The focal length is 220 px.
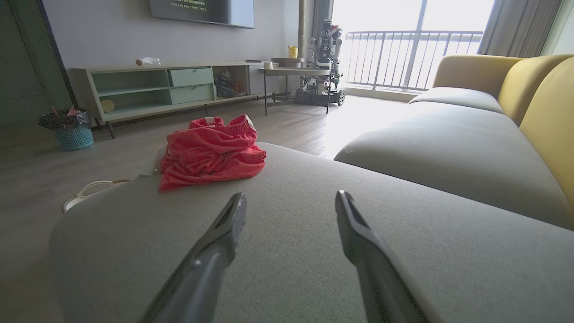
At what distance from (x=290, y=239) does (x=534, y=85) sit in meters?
1.610

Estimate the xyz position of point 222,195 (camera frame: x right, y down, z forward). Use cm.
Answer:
(-10.5, 5.5, 36.2)

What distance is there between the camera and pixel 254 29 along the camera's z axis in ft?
8.986

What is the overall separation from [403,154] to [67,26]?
229.6 centimetres

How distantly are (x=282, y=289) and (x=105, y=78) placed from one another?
2192 millimetres

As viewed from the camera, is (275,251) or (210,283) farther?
(275,251)

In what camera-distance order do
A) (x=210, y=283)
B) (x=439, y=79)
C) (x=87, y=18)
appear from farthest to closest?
(x=439, y=79) > (x=87, y=18) > (x=210, y=283)

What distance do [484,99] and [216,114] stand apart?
2.303m

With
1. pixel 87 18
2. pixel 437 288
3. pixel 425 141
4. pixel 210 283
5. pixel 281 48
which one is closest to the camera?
pixel 210 283

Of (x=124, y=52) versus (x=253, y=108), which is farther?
(x=253, y=108)

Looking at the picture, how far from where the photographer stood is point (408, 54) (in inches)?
122.32

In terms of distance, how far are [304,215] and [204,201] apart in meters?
0.158

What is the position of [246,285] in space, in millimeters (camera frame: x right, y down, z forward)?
(-41, 125, 223)

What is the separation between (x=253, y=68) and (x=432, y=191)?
242.6cm

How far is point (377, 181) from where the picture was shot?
405 millimetres

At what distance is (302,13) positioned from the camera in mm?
2981

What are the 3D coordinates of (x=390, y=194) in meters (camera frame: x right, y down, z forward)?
(0.170, 0.054, 0.365)

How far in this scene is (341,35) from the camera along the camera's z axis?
8.986 ft

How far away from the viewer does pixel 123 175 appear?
3.868 ft

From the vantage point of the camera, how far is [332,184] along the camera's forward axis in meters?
0.391

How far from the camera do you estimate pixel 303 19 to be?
9.932 feet

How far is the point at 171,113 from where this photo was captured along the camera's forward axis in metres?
2.324
